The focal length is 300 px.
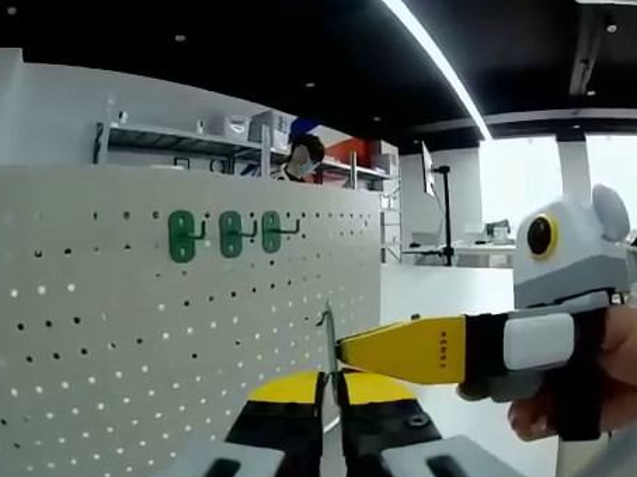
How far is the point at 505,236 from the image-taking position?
334.6 cm

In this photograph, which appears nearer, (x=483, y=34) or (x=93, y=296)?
(x=93, y=296)

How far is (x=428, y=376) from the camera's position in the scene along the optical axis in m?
0.095

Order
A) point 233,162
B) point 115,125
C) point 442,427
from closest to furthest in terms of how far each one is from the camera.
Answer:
point 442,427
point 115,125
point 233,162

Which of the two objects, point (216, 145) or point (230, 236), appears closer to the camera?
point (230, 236)

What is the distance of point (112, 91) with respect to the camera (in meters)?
1.996

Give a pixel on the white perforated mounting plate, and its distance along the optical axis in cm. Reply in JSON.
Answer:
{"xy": [86, 352], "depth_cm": 16.6}

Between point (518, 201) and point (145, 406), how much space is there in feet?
19.132

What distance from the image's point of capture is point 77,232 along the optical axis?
16.7 cm

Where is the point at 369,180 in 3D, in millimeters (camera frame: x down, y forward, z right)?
(-946, 4724, 831)

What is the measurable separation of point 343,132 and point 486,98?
2.479 meters

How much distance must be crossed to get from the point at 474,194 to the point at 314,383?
5.720 metres

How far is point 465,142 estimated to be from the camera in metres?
4.981

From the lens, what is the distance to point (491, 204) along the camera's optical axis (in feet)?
15.821

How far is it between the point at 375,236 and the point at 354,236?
0.212 feet

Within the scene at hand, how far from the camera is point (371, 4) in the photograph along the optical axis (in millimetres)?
1930

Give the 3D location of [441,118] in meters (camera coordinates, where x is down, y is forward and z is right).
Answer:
(-2.039, 4.458, 2.083)

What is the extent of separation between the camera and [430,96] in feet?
12.106
